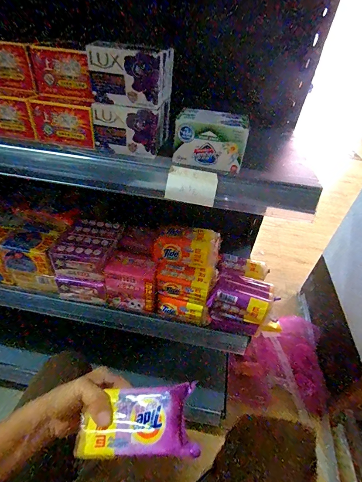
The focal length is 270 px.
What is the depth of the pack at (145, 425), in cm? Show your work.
Edges: (73, 454), (198, 446)
Actual span ≈ 14.2 cm
Span in pixels = √((198 − 73)² + (454 − 446)²) = 125 px
Distance = focal length × actual span ÷ span in pixels = 270 × 14.2 ÷ 125 = 30.7 cm
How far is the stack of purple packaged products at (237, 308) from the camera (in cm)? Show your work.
Edges: (209, 297), (269, 313)
Actual span ≈ 13.3 cm
Span in pixels = √((269 − 209)² + (313 − 297)²) = 62 px
Distance = focal length × actual span ÷ span in pixels = 270 × 13.3 ÷ 62 = 57.9 cm
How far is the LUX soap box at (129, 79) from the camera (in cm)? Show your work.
Edges: (88, 68), (173, 68)
Actual span ≈ 11.6 cm
Span in pixels = 173 − 88 = 85 px
Distance = focal length × actual span ÷ span in pixels = 270 × 11.6 ÷ 85 = 36.8 cm
